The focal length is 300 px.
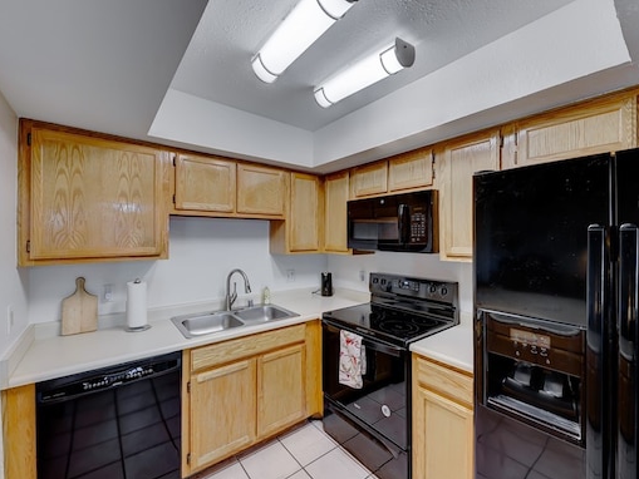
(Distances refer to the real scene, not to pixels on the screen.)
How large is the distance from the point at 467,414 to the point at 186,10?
1.91 meters

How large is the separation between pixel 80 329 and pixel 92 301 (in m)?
0.17

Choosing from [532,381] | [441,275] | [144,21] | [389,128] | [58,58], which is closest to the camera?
[144,21]

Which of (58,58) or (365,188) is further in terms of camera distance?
(365,188)

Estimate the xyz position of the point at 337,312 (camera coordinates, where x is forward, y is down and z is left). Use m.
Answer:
(2.27, 0.54, -0.13)

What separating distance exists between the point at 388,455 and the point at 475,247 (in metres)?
1.34

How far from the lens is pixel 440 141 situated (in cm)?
191

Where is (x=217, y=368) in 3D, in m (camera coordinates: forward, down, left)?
(1.85, 0.78, 0.62)

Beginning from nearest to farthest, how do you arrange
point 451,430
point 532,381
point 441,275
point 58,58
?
point 58,58 < point 532,381 < point 451,430 < point 441,275

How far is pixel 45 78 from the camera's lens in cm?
115

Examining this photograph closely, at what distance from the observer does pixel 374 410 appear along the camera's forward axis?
1.86 metres

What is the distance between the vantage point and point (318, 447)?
2122mm

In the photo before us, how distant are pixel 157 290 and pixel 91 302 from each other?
16.1 inches

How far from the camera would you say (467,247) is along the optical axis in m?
1.78

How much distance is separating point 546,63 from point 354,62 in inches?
31.8

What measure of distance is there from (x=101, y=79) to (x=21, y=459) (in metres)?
1.65

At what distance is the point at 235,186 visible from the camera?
88.5 inches

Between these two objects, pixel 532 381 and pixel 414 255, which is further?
pixel 414 255

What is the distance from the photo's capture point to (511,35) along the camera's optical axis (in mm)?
1342

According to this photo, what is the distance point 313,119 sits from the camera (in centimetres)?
228

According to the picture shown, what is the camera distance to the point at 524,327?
1.19 m

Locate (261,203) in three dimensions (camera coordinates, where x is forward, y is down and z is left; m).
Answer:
(2.40, -0.29, 0.46)
